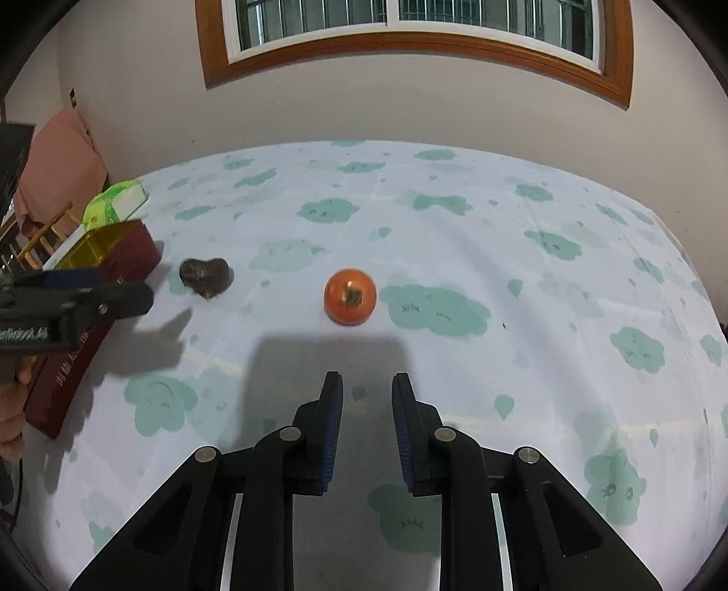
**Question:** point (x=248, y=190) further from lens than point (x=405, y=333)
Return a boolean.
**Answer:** true

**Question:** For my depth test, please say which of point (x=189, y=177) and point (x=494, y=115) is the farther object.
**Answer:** point (x=494, y=115)

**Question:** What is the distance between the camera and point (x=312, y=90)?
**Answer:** The depth is 72.6 cm.

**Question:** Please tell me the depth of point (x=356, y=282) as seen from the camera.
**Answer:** The depth is 15.3 cm.

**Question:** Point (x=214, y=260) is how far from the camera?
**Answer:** 18.7 cm.

